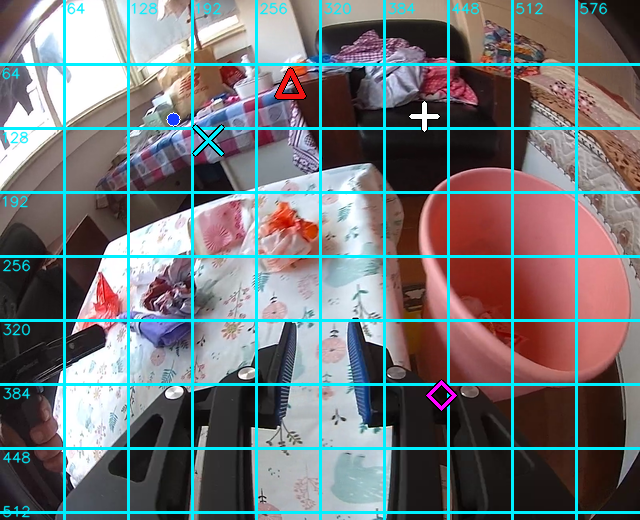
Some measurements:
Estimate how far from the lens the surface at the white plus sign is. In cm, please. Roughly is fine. roughly 72 cm
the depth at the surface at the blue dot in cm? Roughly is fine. roughly 100 cm
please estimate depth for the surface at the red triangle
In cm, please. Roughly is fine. roughly 83 cm
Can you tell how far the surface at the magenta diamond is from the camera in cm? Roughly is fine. roughly 7 cm
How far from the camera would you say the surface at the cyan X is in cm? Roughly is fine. roughly 84 cm
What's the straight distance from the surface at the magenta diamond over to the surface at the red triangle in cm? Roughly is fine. roughly 113 cm
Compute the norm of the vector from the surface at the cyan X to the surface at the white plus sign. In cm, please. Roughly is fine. roughly 84 cm
